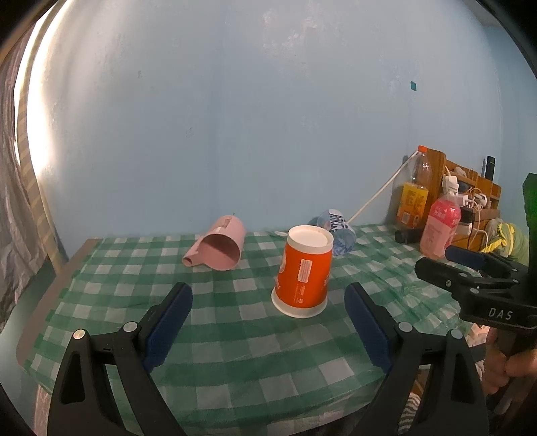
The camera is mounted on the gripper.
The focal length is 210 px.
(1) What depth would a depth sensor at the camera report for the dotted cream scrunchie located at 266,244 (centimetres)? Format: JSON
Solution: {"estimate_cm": null}
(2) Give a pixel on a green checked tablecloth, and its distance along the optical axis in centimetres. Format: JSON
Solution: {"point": [235, 339], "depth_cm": 22.9}
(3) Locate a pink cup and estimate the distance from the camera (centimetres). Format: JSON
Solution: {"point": [220, 243], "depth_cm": 39.4}
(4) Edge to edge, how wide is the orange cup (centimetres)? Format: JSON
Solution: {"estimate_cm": 6.5}
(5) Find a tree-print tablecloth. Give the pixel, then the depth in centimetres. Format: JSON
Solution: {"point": null, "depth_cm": null}
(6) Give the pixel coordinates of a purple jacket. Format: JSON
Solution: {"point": null}
